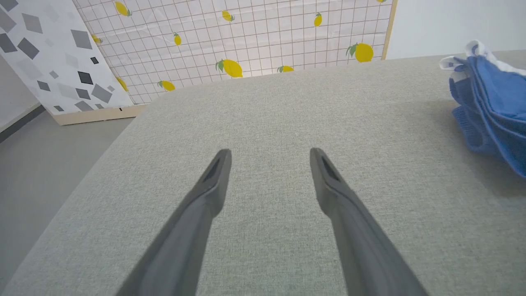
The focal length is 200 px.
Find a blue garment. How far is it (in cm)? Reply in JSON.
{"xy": [481, 93], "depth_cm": 18.0}
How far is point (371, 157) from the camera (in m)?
0.216
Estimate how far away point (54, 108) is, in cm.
113.2
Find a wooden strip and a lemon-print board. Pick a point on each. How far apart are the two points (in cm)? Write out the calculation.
Wooden strip: pixel (388, 38), depth ≈ 82.7 cm
Lemon-print board: pixel (176, 44), depth ≈ 87.2 cm
Gap in the image plane ≈ 90.7 cm
Depth gap = 87.2 - 82.7 = 4.5 cm
Distance = √(gap in the image plane² + depth gap²) = √(90.7² + 4.5²) = 90.8 cm
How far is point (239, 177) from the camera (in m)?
0.228
